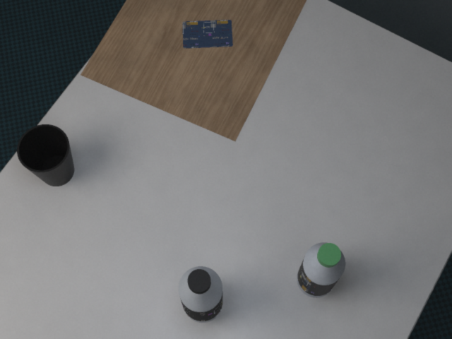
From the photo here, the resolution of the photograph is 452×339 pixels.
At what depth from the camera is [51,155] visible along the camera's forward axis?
3.623ft

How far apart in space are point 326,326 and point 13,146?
3.934 feet

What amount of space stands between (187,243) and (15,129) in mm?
1043

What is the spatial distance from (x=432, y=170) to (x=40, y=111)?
3.988 ft

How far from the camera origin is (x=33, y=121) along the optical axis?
6.367 ft

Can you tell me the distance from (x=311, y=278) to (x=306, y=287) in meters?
0.061

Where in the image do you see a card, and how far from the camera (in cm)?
(207,34), 119.6 cm

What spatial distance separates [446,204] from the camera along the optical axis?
108.6cm

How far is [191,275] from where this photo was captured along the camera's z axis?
0.887 meters

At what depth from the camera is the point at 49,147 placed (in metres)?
1.087

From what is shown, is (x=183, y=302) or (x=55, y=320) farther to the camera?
(x=55, y=320)

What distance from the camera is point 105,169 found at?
43.56 inches

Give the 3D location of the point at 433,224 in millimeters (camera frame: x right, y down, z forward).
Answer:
(323, 86, 1074)

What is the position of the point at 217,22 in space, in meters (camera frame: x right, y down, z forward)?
(-0.015, -0.256, 1.205)

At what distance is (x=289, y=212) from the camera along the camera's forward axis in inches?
42.54

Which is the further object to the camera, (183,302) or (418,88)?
(418,88)

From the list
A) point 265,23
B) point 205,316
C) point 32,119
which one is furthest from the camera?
point 32,119

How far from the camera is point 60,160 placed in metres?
1.108
